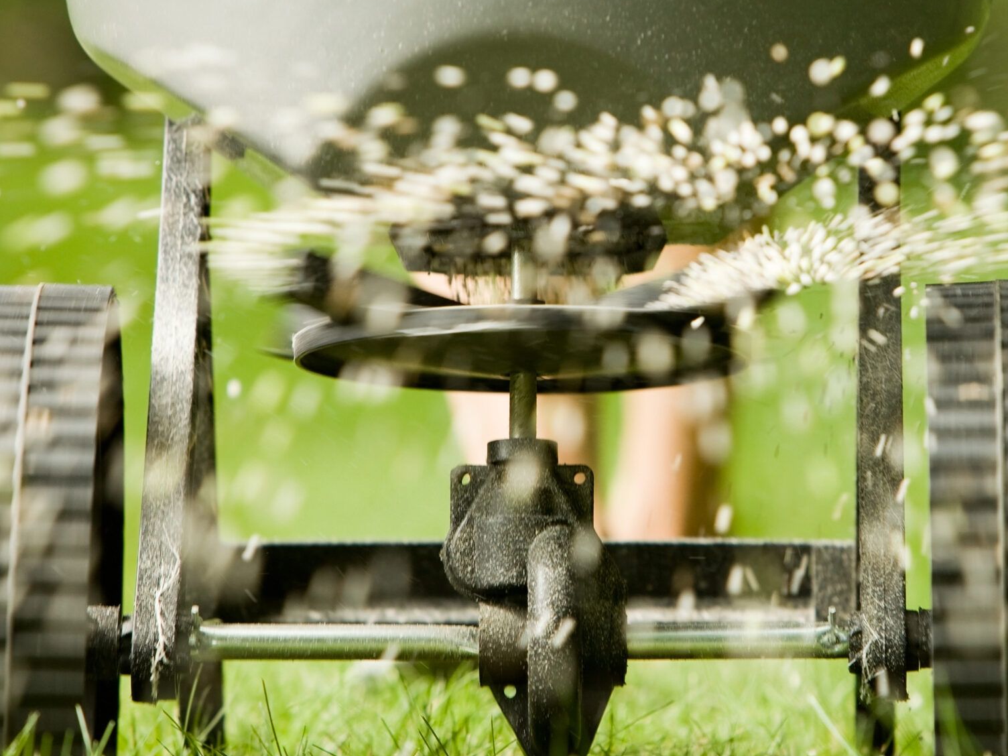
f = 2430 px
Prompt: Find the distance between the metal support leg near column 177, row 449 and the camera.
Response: Approximately 1104 millimeters

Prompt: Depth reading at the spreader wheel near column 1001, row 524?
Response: Approximately 1061 millimeters

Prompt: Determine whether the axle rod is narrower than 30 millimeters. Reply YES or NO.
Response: YES

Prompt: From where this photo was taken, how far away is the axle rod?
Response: Approximately 1091 millimeters

